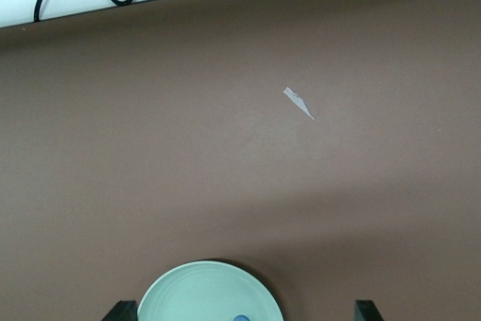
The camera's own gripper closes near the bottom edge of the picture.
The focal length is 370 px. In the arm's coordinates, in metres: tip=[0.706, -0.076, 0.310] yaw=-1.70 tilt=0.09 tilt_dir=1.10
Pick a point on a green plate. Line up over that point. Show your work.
Green plate: pixel (197, 297)
Spot straight below the gripper: (282, 203)
Gap right in the picture ≈ -0.116 m
Gap up in the picture ≈ -0.126 m
Picture right, in the arm's axes = (cos(yaw), sin(yaw)) = (cos(-1.70), sin(-1.70)) = (-0.129, -0.992)
Picture up, in the arm's axes = (-sin(yaw), cos(yaw)) = (0.992, -0.129)
Move = gap right × picture right + gap up × picture up = -0.116 × (-0.129, -0.992) + (-0.126) × (0.992, -0.129) = (-0.110, 0.131) m
Target = tip + move = (0.706, -0.076) + (-0.110, 0.131) = (0.596, 0.055) m
Distance to move = √((-0.110)² + 0.131²) = 0.171 m
Lined up before the move (within 0.02 m)? 0.171 ≥ 0.02, so no
